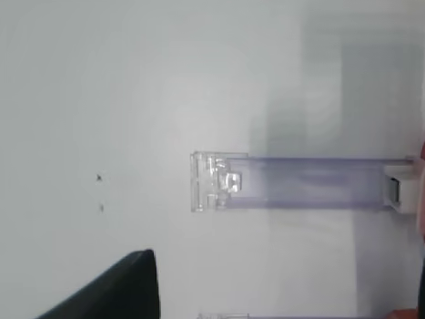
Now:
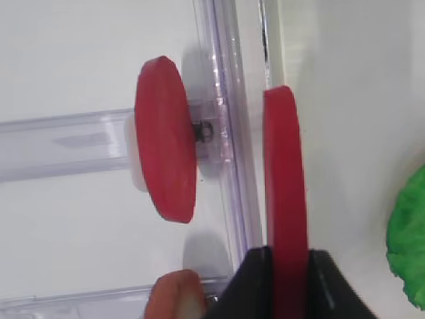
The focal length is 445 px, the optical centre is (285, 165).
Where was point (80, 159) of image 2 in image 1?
[321, 195]
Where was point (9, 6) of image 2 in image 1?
[295, 61]
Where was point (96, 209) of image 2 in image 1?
[323, 241]
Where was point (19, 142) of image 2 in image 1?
[273, 175]
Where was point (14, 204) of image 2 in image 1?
[254, 229]
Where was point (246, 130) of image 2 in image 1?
out of view
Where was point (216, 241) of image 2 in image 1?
hidden
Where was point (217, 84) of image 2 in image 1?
out of view
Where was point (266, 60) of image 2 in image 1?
out of view
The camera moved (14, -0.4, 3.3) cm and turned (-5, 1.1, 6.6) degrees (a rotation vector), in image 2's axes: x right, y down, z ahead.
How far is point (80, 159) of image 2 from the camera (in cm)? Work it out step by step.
Same point in image 1: (321, 195)
Lens distortion: small
Without the rotation = (321, 195) rotated by (5, -1.1, -6.6) degrees = (313, 152)
Disparity in x = 313 - 80 = 233 px
Pixels from centre = 313 - 285 = 28 px
Depth = (focal length × move right - pixels from centre × move ahead) / disparity = (445 × 14 - 28 × 3.3) / 233 = (6230 - 92.4) / 233 = 6137.6 / 233 = 26.3 cm
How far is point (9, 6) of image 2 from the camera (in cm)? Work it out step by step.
Same point in image 1: (295, 61)
Lens distortion: small
Without the rotation = (295, 61) rotated by (5, -1.1, -6.6) degrees = (272, 19)
Disparity in x = 272 - 9 = 263 px
Pixels from centre = 272 - 285 = -13 px
Depth = (focal length × move right - pixels from centre × move ahead) / disparity = (445 × 14 - (-13) × 3.3) / 263 = (6230 - (-42.9)) / 263 = 6272.9 / 263 = 23.9 cm
